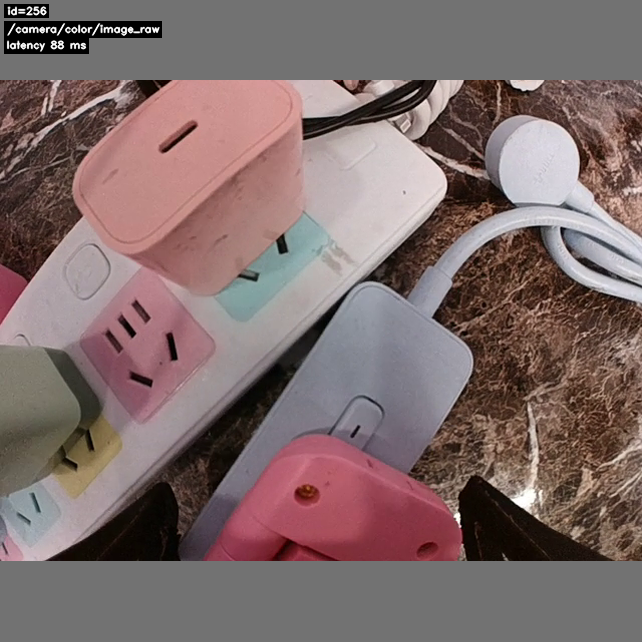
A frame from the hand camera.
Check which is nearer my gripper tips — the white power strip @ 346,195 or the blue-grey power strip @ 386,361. blue-grey power strip
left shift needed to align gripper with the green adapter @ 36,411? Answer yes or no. Yes.
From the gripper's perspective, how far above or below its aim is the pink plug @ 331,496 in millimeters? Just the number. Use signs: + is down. -22
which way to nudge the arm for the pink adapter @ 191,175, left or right left
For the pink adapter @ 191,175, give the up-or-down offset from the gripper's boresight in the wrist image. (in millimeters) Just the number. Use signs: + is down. -88
